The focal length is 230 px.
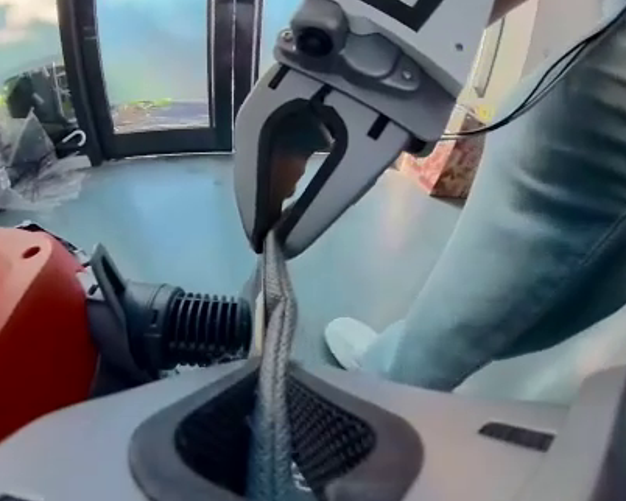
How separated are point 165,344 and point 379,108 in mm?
187

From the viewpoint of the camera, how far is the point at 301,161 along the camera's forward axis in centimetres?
17.6

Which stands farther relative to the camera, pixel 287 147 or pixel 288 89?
pixel 287 147

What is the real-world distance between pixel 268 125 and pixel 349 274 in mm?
662

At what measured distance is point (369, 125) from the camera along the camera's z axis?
119 mm

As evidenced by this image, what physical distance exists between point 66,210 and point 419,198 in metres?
1.719

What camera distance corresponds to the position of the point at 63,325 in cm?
9.6

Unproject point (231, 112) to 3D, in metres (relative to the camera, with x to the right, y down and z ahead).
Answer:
(-0.399, -0.723, 1.070)

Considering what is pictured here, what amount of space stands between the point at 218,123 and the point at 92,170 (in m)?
0.739

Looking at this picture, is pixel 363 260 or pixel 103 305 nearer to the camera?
pixel 103 305

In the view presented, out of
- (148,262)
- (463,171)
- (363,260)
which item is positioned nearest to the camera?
(148,262)

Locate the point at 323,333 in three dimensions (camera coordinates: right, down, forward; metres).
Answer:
(0.030, 0.214, 0.593)

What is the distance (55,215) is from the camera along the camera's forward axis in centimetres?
62.9

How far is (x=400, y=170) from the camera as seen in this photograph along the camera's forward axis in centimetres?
142.0

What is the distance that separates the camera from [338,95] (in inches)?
4.68

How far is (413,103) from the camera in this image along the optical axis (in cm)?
11.1

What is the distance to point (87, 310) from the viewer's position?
0.399 ft

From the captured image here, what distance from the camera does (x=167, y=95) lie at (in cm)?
93.2

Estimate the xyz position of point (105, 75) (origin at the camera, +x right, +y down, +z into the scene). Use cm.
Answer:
(-98.8, -90.6, 73.1)

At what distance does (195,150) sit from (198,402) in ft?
4.495

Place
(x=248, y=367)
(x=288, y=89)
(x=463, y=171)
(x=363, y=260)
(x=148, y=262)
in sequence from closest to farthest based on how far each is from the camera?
(x=248, y=367) < (x=288, y=89) < (x=148, y=262) < (x=363, y=260) < (x=463, y=171)

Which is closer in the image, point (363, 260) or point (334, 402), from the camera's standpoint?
point (334, 402)

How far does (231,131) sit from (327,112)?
1.234m
